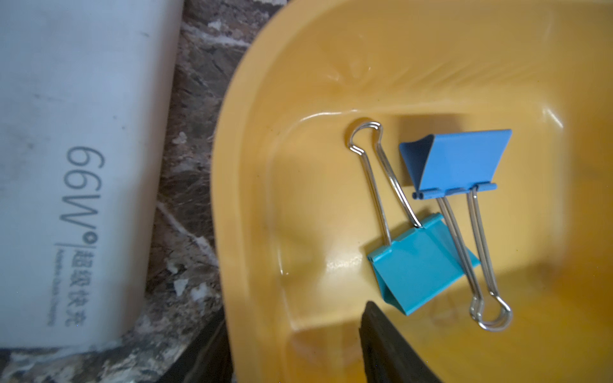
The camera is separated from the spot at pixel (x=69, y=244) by seven centimetres.
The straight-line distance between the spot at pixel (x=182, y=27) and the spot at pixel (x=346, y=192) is eleven centimetres.
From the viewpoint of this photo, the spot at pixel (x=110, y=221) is eight centimetres away.
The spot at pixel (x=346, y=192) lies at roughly twelve centimetres from the camera.
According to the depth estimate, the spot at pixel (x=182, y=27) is ten centimetres from the camera.
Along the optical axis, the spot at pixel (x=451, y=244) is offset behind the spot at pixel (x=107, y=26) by five centimetres.
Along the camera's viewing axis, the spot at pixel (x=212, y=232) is eleven centimetres out.
